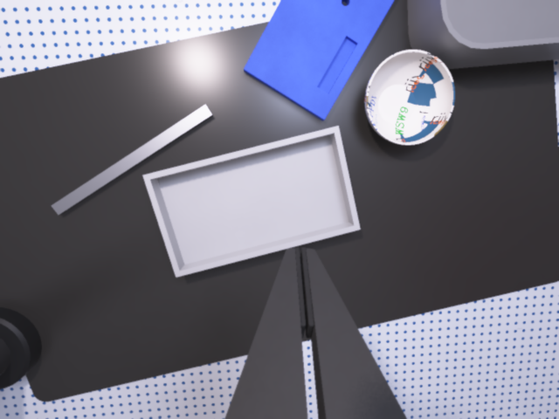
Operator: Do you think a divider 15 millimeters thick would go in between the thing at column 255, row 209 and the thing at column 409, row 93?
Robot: Yes
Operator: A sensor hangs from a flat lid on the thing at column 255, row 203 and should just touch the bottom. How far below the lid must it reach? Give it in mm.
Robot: ~20 millimeters
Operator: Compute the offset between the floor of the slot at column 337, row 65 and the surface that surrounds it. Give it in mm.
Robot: ~5 millimeters
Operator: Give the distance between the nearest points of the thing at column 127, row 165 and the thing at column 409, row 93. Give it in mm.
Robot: ~155 millimeters
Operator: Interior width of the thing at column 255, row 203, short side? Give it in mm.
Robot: ~99 millimeters
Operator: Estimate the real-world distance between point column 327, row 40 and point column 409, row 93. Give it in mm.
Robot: ~105 millimeters
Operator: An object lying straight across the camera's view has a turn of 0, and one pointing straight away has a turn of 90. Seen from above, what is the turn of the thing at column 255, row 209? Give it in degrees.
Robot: ~14°
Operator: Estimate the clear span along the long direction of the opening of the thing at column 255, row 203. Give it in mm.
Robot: ~190 millimeters
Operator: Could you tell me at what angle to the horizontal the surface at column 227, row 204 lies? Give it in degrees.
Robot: ~0°
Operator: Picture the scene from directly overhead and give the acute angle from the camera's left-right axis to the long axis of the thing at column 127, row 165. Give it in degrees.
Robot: ~32°
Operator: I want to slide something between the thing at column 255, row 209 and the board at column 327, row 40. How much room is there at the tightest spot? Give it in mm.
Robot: ~10 millimeters
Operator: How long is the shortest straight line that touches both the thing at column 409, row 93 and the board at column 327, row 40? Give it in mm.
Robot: ~22 millimeters
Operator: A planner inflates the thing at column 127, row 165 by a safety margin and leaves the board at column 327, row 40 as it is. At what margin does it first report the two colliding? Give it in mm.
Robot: ~52 millimeters
